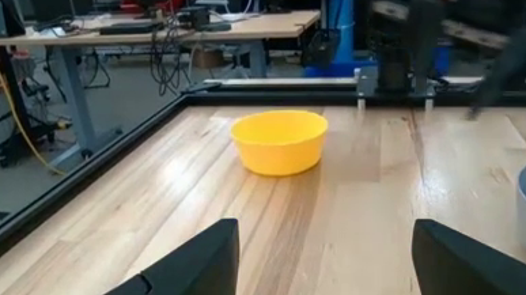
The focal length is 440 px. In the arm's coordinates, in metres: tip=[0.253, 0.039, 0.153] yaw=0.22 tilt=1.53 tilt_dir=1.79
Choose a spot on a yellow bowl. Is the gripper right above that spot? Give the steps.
Yellow bowl: at (283, 154)
Going straight down, the gripper lands: below the image
Offset right in the image: about -0.024 m
Offset up in the image: about 0.388 m
Image right, in the arm's axes = (cos(yaw), sin(yaw)) = (cos(0.22), sin(0.22)) = (0.976, 0.218)
Image up, in the arm's axes = (-sin(yaw), cos(yaw)) = (-0.218, 0.976)
Move = offset right * image right + offset up * image up = -0.024 * (0.976, 0.218) + 0.388 * (-0.218, 0.976) = (-0.108, 0.373) m
Goal = tip + move = (0.253, 0.039) + (-0.108, 0.373) = (0.145, 0.412) m
Distance to move = sqrt((-0.108)^2 + 0.373^2) = 0.388 m
Lined up (within 0.02 m)? 0.388 >= 0.02, so no
